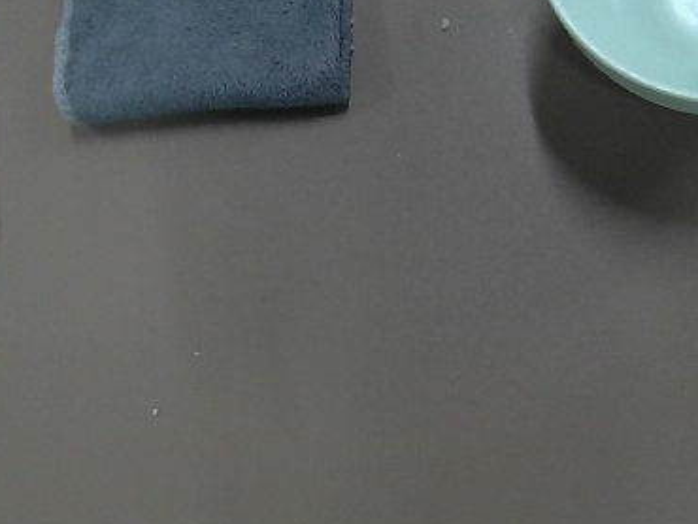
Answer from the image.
In this image, the depth of the spot at x=408, y=298 is roughly 0.337 m.
The depth at the spot at x=180, y=357 is 0.358 m.
In camera coordinates, the spot at x=85, y=449 has a depth of 0.361 m.
The real-world distance between the spot at x=36, y=102 and the spot at x=144, y=112 is approximately 0.057 m.
